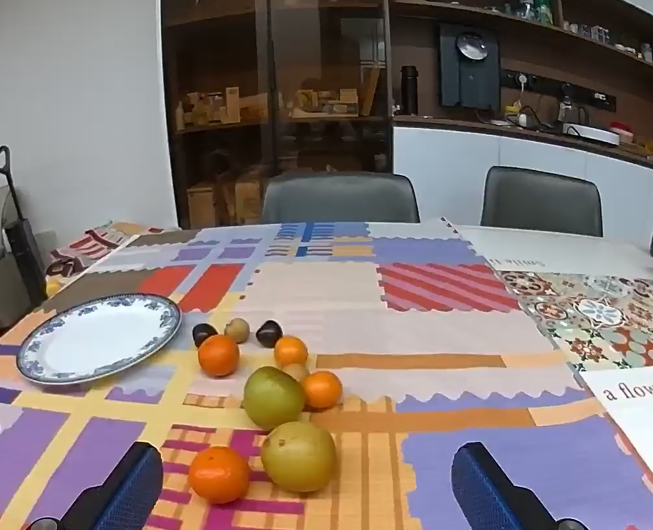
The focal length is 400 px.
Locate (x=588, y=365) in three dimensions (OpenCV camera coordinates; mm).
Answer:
(292, 98, 365)

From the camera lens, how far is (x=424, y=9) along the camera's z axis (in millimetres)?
1361

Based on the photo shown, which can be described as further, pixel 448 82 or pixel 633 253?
pixel 448 82

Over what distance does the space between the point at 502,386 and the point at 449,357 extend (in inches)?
2.63

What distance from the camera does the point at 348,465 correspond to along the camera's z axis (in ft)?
0.850

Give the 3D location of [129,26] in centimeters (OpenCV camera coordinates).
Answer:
(-91.5, -121.2, 153.3)

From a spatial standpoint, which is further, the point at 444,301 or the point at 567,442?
the point at 444,301

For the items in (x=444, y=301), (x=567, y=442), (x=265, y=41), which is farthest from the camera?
(x=265, y=41)

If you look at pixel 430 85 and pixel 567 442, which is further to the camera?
pixel 430 85

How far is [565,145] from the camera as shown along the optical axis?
128.5cm

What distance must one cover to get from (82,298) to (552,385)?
655mm

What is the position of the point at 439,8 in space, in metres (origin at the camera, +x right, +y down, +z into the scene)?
(0.456, -1.056, 1.331)

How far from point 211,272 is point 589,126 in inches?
71.00

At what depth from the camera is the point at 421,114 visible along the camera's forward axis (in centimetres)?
166.8

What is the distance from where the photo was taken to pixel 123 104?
166.2 cm

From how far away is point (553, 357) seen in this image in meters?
0.376

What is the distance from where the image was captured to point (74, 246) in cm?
155.6

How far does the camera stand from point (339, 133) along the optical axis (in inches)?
59.95

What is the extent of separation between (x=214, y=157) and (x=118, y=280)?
1.094 metres

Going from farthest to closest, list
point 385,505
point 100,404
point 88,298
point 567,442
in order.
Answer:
point 88,298, point 100,404, point 567,442, point 385,505

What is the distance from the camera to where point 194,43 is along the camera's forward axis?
4.620 feet

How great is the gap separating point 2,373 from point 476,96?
1.815 m

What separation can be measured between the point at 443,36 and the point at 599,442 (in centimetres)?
171.4
